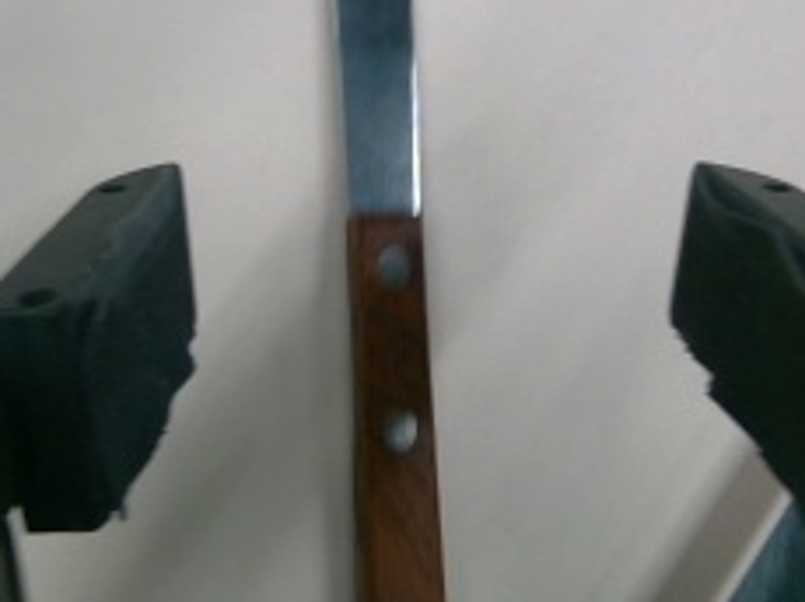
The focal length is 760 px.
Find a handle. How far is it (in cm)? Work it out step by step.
Location: (397, 523)
Opposite edges: (353, 444), (430, 441)
Size in pixels = √((430 - 353)² + (444 - 441)²) = 77 px
Physical size ≈ 1.3 cm
Distance from the camera = focal length × physical size / size in pixels = 760 × 1.3 / 77 = 12.8 cm
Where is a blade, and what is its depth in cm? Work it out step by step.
Location: (365, 75)
Opposite edges: (336, 22), (409, 19)
Size in pixels = √((409 - 336)² + (22 - 19)²) = 73 px
Physical size ≈ 1.4 cm
Distance from the camera = focal length × physical size / size in pixels = 760 × 1.4 / 73 = 14.6 cm
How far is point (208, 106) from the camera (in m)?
0.134
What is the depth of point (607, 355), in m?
0.149
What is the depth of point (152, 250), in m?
0.087
